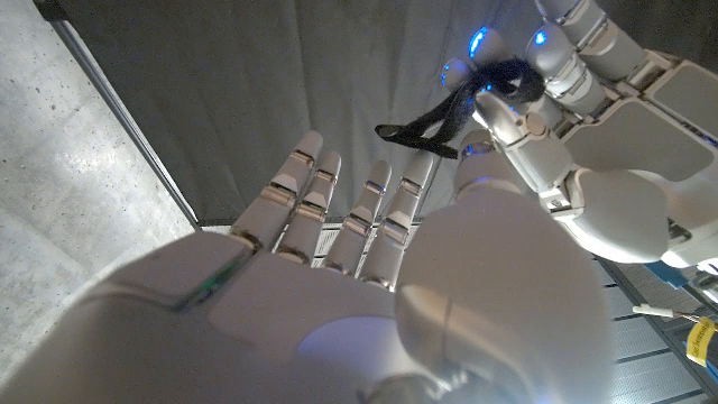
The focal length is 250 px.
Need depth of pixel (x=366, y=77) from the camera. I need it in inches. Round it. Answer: 21 inches
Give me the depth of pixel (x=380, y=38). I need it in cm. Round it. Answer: 49 centimetres
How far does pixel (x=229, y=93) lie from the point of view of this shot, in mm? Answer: 536 millimetres
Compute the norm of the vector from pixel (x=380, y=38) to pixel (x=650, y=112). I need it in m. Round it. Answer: 0.45 metres
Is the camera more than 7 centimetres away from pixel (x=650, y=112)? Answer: Yes
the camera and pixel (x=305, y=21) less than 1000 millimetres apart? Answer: Yes
